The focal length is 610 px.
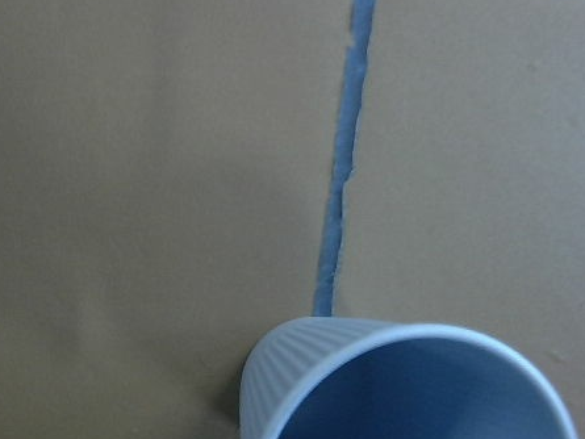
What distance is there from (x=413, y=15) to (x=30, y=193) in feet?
0.55

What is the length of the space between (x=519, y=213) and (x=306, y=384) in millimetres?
159

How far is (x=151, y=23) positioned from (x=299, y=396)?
158mm

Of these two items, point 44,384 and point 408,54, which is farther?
point 408,54

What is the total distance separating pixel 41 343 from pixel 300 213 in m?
0.11

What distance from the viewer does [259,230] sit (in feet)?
0.79

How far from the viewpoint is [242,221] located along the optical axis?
239mm

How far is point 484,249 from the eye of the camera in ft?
0.86

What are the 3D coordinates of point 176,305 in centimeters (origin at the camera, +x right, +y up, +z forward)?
(-4.5, -3.3, 23.3)

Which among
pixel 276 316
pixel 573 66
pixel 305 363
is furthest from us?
pixel 573 66

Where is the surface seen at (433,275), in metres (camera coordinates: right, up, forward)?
(0.058, -0.023, 0.257)

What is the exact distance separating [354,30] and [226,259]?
10.6cm

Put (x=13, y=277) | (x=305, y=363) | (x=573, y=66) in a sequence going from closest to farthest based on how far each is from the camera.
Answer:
(x=305, y=363)
(x=13, y=277)
(x=573, y=66)

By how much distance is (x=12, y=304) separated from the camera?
22.0cm

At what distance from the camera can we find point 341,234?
0.813 ft

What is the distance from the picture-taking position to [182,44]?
0.23 metres

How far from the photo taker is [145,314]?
0.23 m

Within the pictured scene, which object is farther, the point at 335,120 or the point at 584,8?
the point at 584,8

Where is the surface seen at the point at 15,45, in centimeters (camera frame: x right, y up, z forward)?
(-10.3, 6.4, 22.0)

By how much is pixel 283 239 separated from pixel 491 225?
0.09 m

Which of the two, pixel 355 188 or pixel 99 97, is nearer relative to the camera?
pixel 99 97

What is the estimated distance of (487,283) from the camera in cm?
26.2

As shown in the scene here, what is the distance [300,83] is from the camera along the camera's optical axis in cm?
24.4
